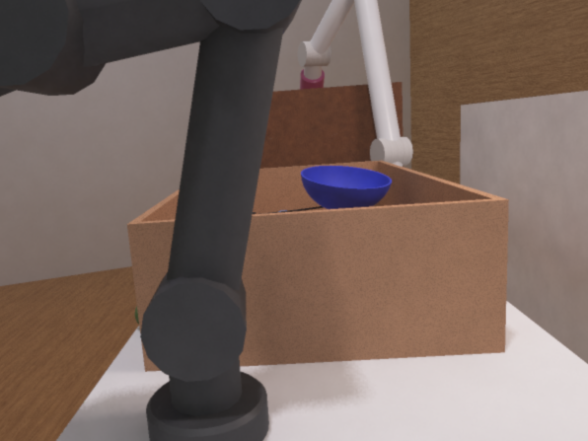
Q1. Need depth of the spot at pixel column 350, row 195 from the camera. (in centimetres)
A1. about 79.2 cm

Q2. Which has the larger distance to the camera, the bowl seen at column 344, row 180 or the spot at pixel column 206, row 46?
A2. the bowl seen at column 344, row 180

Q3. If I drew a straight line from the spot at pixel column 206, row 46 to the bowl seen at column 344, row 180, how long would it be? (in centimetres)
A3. about 59.9 cm

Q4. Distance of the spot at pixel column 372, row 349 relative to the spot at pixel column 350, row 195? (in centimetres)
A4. about 30.3 cm

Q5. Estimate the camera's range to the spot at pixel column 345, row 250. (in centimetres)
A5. about 52.8 cm

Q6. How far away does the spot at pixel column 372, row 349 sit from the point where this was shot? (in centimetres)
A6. about 55.1 cm

